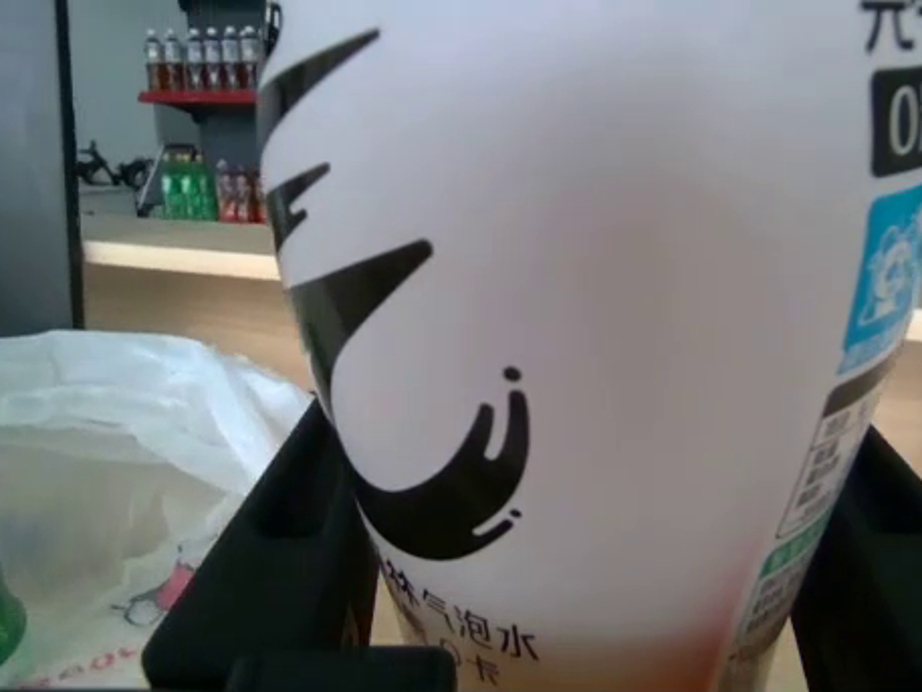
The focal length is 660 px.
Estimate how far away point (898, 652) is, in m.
0.065
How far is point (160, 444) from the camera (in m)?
0.366
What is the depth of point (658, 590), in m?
0.068
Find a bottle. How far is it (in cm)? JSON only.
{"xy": [608, 346], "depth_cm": 5.5}
